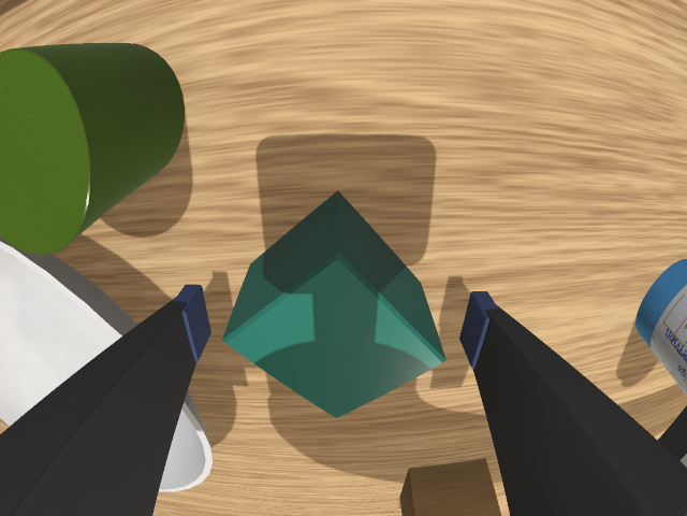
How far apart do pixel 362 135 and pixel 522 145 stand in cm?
5.0

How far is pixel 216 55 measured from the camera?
0.08 metres

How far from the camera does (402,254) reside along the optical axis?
0.12 metres

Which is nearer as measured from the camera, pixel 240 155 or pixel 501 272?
pixel 240 155

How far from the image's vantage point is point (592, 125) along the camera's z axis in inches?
3.63

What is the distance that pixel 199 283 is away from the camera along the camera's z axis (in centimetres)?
12.1

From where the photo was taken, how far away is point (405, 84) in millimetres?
89

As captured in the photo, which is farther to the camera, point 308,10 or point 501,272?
point 501,272

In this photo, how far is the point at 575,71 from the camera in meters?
0.08

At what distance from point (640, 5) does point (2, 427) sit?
53.8cm

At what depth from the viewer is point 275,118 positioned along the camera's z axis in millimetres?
93

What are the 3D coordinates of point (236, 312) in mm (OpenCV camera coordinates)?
(-29, 14, 91)

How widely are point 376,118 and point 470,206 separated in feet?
0.14

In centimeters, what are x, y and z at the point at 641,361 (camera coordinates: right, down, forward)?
(18.2, 6.3, 15.7)

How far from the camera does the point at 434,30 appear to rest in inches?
3.18

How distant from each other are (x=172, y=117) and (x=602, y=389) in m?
0.25
